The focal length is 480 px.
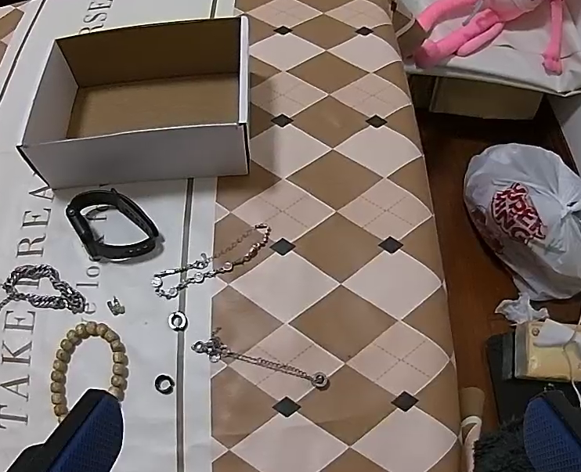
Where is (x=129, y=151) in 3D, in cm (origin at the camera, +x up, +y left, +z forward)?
(6.4, 12.2, 34.9)

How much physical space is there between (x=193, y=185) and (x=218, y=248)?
0.200 feet

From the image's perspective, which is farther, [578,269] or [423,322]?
[578,269]

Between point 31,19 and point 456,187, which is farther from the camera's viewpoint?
point 456,187

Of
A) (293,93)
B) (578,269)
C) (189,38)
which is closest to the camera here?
(189,38)

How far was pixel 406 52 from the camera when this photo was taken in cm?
64.3

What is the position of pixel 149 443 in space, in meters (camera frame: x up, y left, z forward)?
(-0.145, 0.102, 0.310)

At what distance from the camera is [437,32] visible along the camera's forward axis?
0.810 m

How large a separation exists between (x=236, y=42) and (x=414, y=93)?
0.574 metres

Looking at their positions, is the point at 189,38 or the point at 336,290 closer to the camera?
the point at 336,290

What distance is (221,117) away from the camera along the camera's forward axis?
1.379 feet

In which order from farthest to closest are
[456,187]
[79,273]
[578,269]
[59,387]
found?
1. [456,187]
2. [578,269]
3. [79,273]
4. [59,387]

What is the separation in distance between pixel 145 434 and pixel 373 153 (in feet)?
0.950

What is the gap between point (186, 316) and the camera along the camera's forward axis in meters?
0.348

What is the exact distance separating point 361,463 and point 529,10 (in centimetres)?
87.8

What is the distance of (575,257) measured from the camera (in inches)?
27.95

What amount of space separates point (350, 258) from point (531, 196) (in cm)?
45.7

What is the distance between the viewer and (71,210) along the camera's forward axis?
1.144ft

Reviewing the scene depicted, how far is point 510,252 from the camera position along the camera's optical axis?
0.758m

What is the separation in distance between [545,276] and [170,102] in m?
0.664

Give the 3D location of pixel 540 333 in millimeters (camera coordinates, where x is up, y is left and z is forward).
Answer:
(-154, -402, 692)

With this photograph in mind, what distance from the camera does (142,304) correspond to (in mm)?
351

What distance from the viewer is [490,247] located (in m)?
0.803
